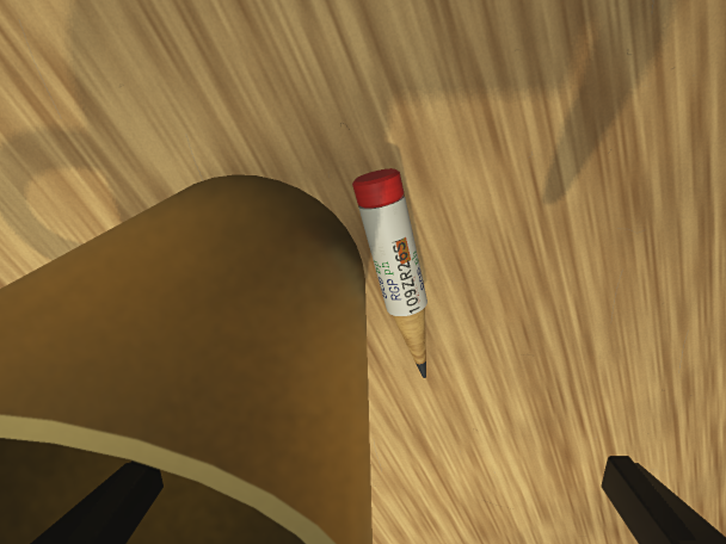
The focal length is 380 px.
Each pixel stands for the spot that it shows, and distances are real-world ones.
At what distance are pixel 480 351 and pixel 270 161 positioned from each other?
0.116 m

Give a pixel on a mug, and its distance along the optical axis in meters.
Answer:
(185, 387), 0.045 meters

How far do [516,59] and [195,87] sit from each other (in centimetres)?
10.1

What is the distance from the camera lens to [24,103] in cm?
12.5

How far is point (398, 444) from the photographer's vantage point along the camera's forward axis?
0.190m

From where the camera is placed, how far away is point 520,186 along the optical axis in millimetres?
135

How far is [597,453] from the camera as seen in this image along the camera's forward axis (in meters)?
0.195

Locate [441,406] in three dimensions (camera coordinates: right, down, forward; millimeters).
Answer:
(38, 65, 179)

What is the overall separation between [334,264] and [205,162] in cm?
6.3

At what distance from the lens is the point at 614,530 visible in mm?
225

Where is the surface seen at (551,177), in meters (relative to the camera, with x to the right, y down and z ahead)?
(0.068, -0.034, 0.134)

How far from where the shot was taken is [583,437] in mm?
190

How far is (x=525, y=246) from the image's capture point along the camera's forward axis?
145 mm

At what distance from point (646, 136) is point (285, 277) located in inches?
5.26

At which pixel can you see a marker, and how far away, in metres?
(394, 255), 0.129 metres

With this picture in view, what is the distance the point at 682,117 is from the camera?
12.5cm
